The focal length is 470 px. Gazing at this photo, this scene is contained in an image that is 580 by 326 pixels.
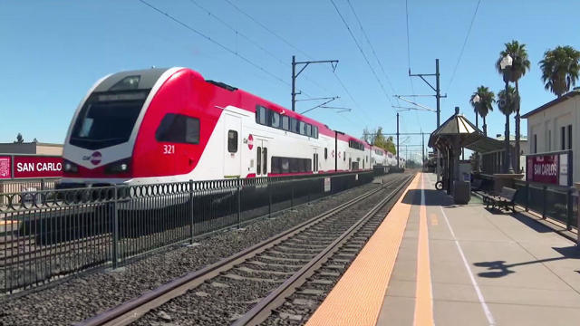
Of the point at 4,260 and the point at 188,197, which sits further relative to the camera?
the point at 188,197

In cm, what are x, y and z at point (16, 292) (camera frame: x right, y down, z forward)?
(-332, 158, 567)

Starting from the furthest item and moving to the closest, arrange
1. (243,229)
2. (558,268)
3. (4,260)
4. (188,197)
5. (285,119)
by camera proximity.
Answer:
1. (285,119)
2. (243,229)
3. (188,197)
4. (558,268)
5. (4,260)

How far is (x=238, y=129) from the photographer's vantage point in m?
14.4

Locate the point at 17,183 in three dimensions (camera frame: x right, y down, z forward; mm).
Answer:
(-9713, 727, 16625)

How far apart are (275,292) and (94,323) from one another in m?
2.16

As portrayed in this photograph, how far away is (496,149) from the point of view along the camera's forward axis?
27.9 metres

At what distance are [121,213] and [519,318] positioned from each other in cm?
581

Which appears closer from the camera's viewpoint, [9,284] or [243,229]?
[9,284]

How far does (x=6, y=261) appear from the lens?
223 inches

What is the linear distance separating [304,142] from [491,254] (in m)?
14.3

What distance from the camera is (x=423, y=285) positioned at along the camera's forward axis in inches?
250

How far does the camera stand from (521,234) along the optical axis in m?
10.7

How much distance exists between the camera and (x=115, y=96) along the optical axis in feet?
36.6

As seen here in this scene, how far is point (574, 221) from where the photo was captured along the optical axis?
35.4 ft

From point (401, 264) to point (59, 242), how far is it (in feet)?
16.9

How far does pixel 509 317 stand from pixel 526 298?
0.91 metres

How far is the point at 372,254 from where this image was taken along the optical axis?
8.70m

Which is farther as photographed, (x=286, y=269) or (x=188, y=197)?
(x=188, y=197)

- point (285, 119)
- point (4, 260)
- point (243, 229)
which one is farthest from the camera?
point (285, 119)

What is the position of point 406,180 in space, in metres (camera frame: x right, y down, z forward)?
(11.85, 1.80, 47.44)

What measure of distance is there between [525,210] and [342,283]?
37.1ft

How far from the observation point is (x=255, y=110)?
52.2ft
